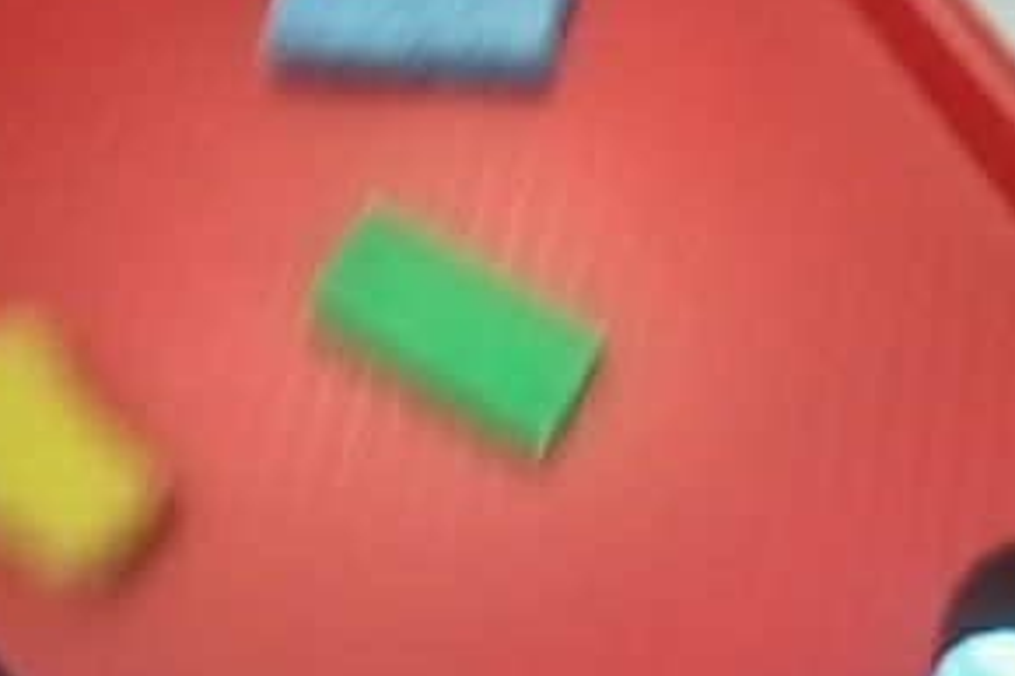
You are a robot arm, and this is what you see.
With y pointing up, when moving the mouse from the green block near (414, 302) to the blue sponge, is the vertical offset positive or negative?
positive
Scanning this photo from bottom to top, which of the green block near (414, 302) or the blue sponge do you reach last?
the blue sponge
